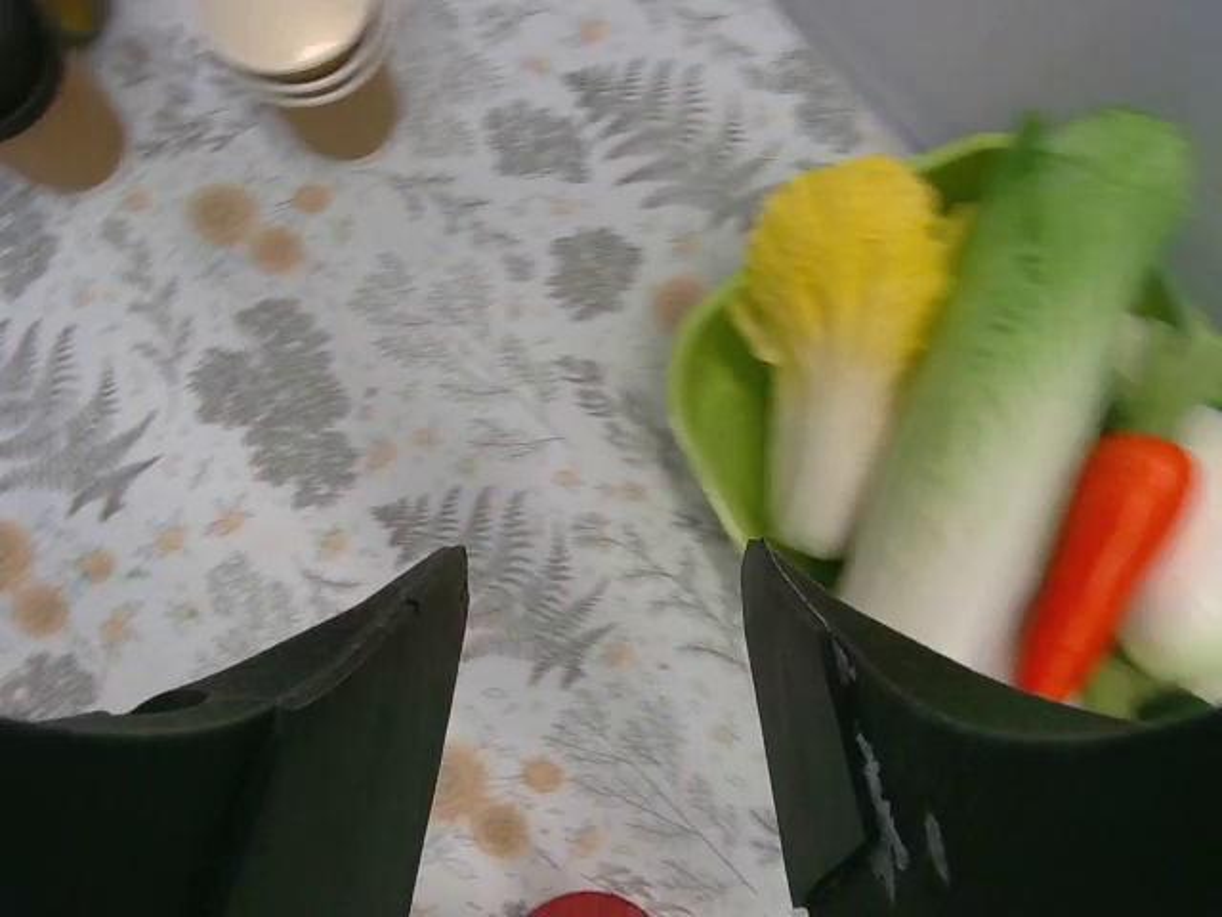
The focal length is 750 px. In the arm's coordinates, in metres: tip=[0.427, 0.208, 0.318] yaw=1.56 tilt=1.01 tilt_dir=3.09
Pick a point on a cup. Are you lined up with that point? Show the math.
Cup: pixel (62, 132)
Where the gripper would land if lowered vertically: (577, 568)
Error right in the image ~ -0.279 m
Error up in the image ~ 0.228 m
Image right, in the arm's axes = (cos(yaw), sin(yaw)) = (cos(1.56), sin(1.56)) = (0.011, 1.000)
Image up, in the arm's axes = (-sin(yaw), cos(yaw)) = (-1.000, 0.011)
Move = error right * image right + error up * image up = -0.279 * (0.011, 1.000) + 0.228 * (-1.000, 0.011) = (-0.231, -0.276) m
Target = tip + move = (0.427, 0.208) + (-0.231, -0.276) = (0.196, -0.068) m
Distance to move = sqrt((-0.231)**2 + (-0.276)**2) = 0.360 m
Lined up (within 0.02 m)? 0.360 >= 0.02, so no
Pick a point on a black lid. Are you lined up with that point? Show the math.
Black lid: pixel (35, 58)
Where the gripper would land if lowered vertically: (577, 568)
Error right in the image ~ -0.271 m
Error up in the image ~ 0.245 m
Image right, in the arm's axes = (cos(yaw), sin(yaw)) = (cos(1.56), sin(1.56)) = (0.011, 1.000)
Image up, in the arm's axes = (-sin(yaw), cos(yaw)) = (-1.000, 0.011)
Move = error right * image right + error up * image up = -0.271 * (0.011, 1.000) + 0.245 * (-1.000, 0.011) = (-0.248, -0.268) m
Target = tip + move = (0.427, 0.208) + (-0.248, -0.268) = (0.179, -0.060) m
Distance to move = sqrt((-0.248)**2 + (-0.268)**2) = 0.365 m
Lined up (within 0.02 m)? 0.365 >= 0.02, so no
